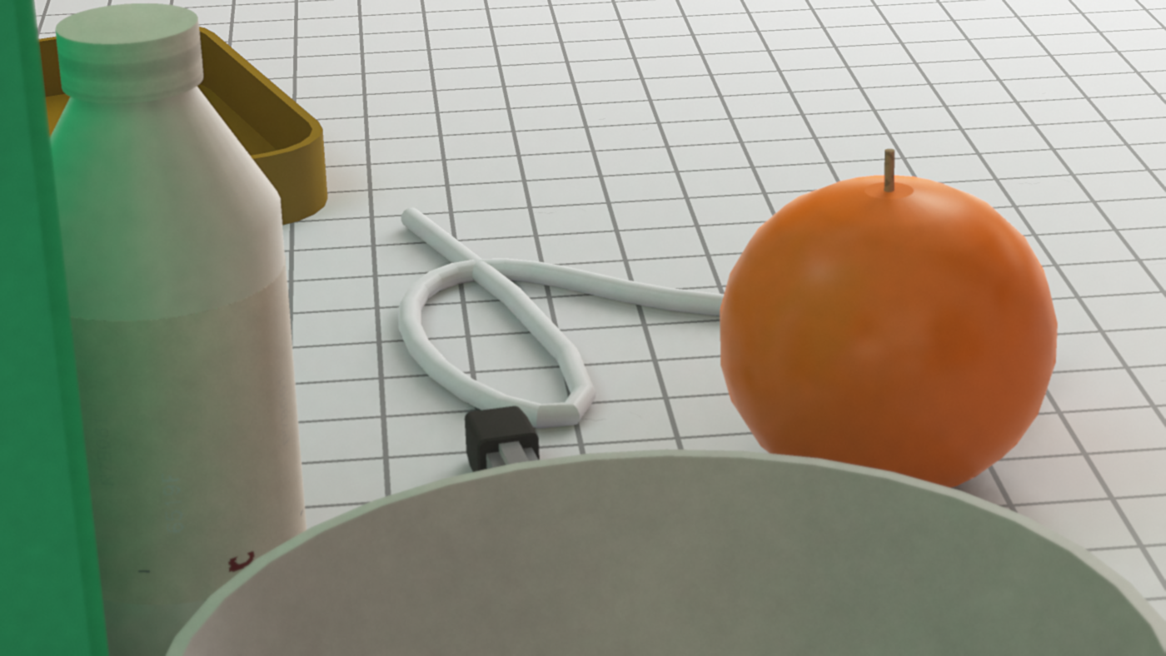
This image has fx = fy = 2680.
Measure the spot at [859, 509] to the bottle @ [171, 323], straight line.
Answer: Approx. 5.9 inches.
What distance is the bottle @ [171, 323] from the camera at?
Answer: Approx. 22.2 inches.
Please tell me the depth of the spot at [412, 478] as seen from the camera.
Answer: Approx. 26.7 inches.
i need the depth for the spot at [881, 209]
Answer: Approx. 24.9 inches.
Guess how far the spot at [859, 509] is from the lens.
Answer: Approx. 20.7 inches.
